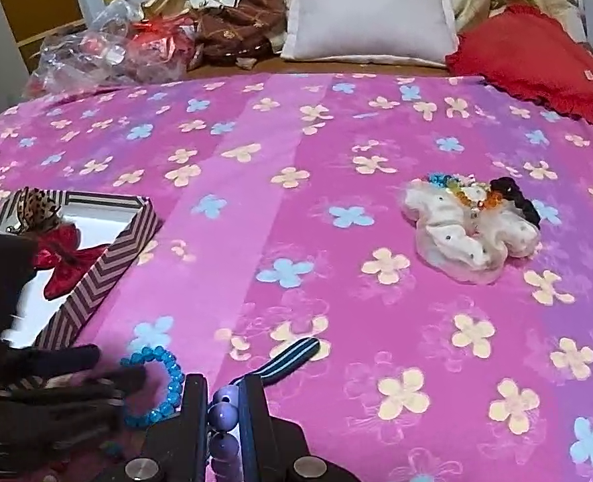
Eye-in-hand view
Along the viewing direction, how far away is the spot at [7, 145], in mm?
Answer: around 640 millimeters
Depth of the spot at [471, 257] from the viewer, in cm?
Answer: around 32.3 centimeters
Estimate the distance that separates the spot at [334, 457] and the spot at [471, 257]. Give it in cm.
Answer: around 19.4 centimeters
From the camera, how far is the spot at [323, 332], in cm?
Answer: around 30.0 centimeters
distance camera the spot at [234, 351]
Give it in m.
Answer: around 0.291 meters
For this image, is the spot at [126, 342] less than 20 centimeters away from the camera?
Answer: no
